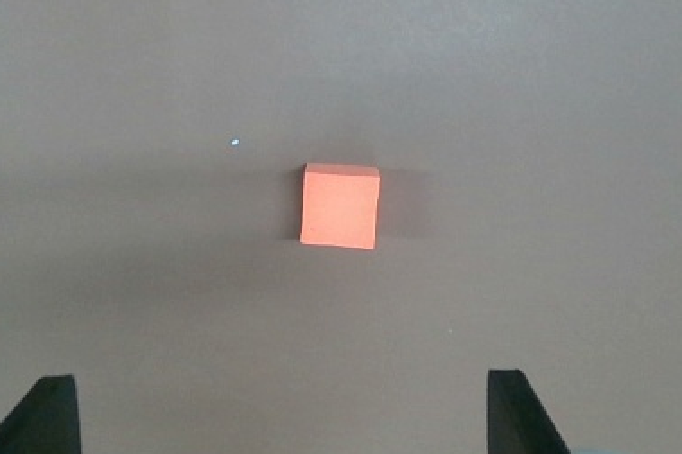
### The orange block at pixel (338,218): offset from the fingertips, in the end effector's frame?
2.2 cm right, 5.8 cm down, 40.3 cm forward.

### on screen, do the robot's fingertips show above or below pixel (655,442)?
Above.

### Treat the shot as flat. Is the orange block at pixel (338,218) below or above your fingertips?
Above.

